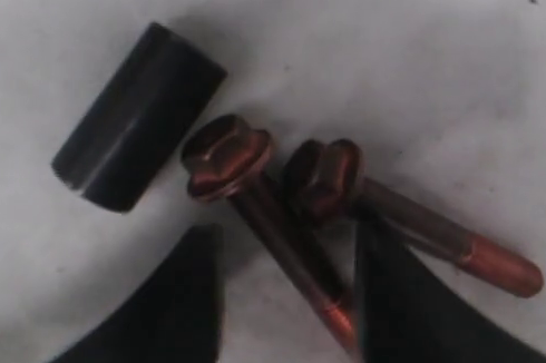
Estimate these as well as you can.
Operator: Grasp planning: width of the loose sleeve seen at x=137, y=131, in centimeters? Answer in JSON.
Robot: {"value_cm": 1.7}
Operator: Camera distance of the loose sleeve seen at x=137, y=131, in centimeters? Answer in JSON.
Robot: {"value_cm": 10.0}
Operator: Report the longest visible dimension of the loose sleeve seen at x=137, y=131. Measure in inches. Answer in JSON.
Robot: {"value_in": 1.3}
